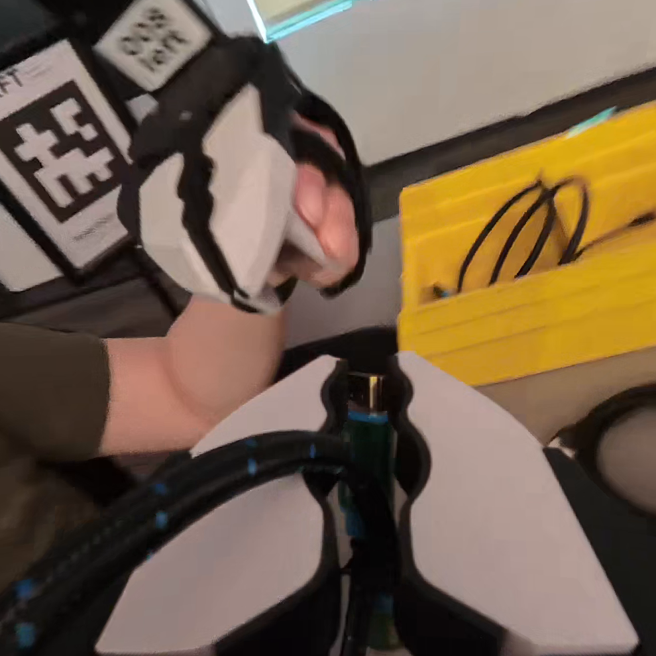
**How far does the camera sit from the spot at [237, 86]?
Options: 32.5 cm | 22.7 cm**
22.7 cm

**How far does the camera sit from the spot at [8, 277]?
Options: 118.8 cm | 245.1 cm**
245.1 cm

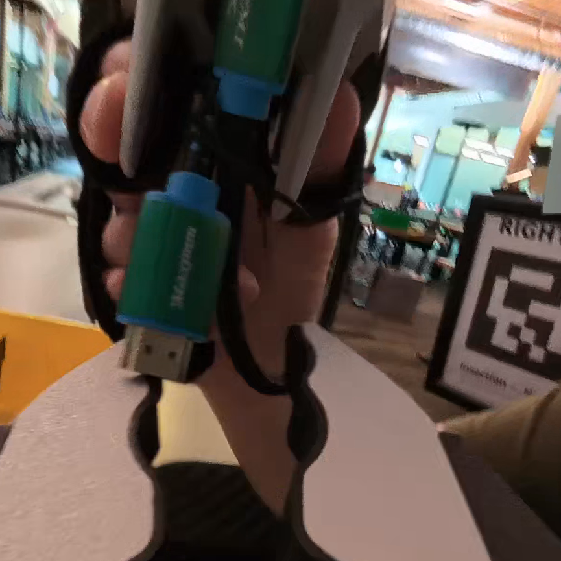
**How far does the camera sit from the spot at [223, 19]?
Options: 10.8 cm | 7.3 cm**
10.8 cm

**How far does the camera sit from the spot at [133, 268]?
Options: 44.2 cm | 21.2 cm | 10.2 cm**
10.2 cm

